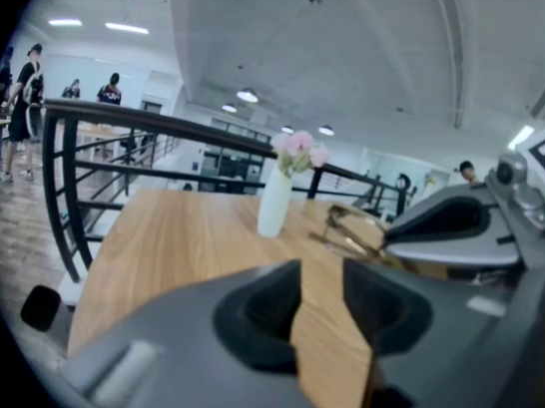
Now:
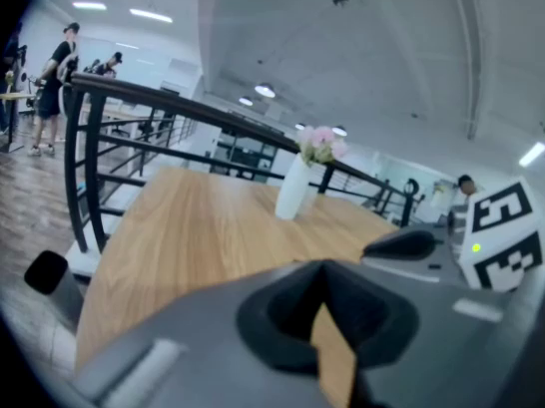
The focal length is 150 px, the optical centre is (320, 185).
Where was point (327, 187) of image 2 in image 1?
[317, 190]
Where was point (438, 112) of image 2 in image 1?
[423, 104]
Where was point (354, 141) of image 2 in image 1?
[342, 139]
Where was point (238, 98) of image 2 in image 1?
[221, 105]
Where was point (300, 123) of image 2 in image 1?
[287, 125]
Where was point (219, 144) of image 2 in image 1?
[206, 153]
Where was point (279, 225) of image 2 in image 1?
[262, 243]
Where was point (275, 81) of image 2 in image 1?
[258, 85]
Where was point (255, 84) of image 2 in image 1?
[236, 90]
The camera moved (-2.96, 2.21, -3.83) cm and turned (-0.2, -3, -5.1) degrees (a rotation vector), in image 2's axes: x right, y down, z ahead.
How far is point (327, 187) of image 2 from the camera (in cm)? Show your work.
Same point in image 1: (317, 190)
Lens distortion: small
With the camera's turn undone = (317, 190) rotated by (0.2, 3, 5.1) degrees = (324, 190)
Shift in x = 324 - 327 = -3 px, too small to triangulate
Depth ≈ 119.7 cm
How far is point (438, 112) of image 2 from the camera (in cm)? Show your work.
Same point in image 1: (423, 104)
Lens distortion: too large to triangulate
Depth ≈ 340.2 cm
